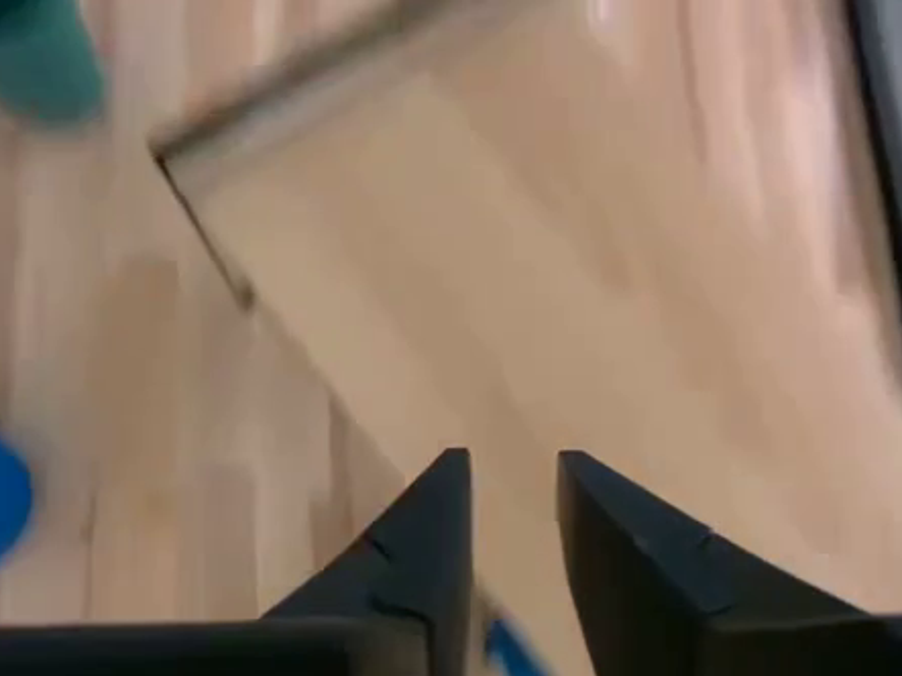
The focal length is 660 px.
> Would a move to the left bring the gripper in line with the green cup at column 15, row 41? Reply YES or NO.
YES
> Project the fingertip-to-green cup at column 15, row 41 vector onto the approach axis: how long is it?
25.8 cm from the fingertips.
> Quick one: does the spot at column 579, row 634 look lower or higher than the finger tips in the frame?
The spot at column 579, row 634 is lower in the frame.
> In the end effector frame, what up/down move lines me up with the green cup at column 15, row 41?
Nudge it 9.3 cm up.
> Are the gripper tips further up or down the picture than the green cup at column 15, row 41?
In the picture, the gripper tips appear further down.
